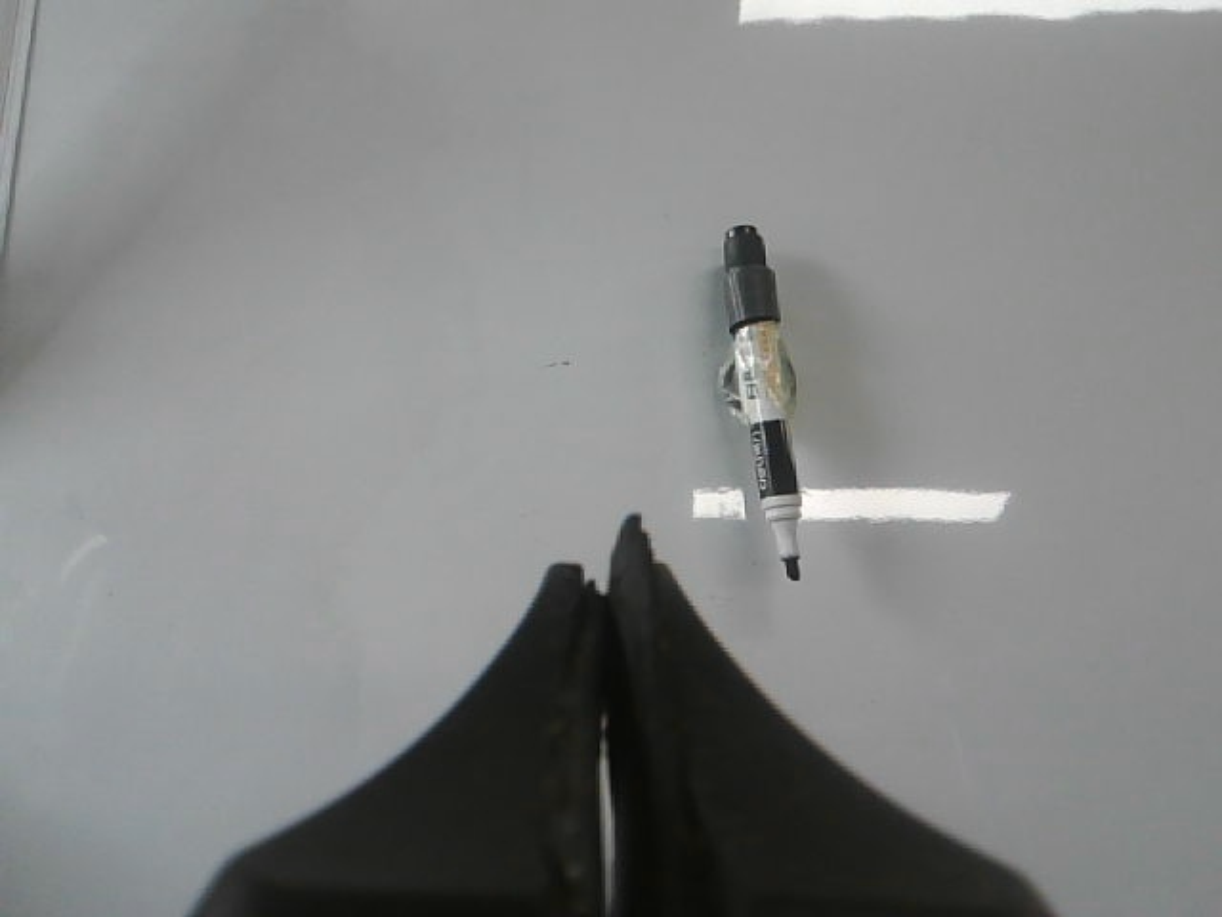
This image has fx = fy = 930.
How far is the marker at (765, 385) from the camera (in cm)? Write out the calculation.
True span ≈ 13.7 cm
Edges: (741, 225), (795, 578)
Span in the image = √((795 − 741)² + (578 − 225)²) = 357 px
Distance from the camera = focal length × true span ÷ span in the image = 930 × 13.7 ÷ 357 = 35.7 cm
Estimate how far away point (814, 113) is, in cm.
39.5
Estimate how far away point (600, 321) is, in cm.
38.2
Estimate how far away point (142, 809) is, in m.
0.352
